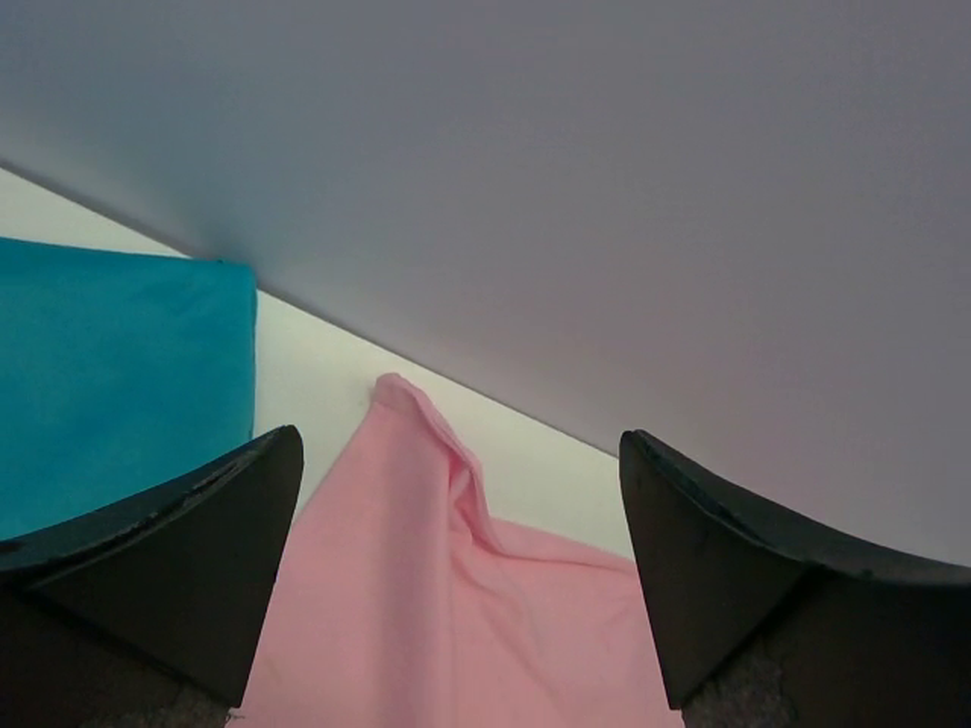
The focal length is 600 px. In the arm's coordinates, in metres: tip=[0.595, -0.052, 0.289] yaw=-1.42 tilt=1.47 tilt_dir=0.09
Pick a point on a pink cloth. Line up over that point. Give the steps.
Pink cloth: pixel (427, 613)
Where the gripper would land: (248, 611)
Offset right in the picture ≈ 0.115 m
Offset up in the picture ≈ 0.011 m
Picture right, in the arm's axes = (cos(yaw), sin(yaw)) = (cos(-1.42), sin(-1.42)) = (0.150, -0.989)
Picture up, in the arm's axes = (-sin(yaw), cos(yaw)) = (0.989, 0.150)
Move = offset right · picture right + offset up · picture up = 0.115 · (0.150, -0.989) + 0.011 · (0.989, 0.150) = (0.028, -0.112) m
Goal = tip + move = (0.595, -0.052) + (0.028, -0.112) = (0.623, -0.164) m
Distance to move = √(0.028² + (-0.112)²) = 0.115 m
Already lined up (within 0.02 m)? 0.115 ≥ 0.02, so no
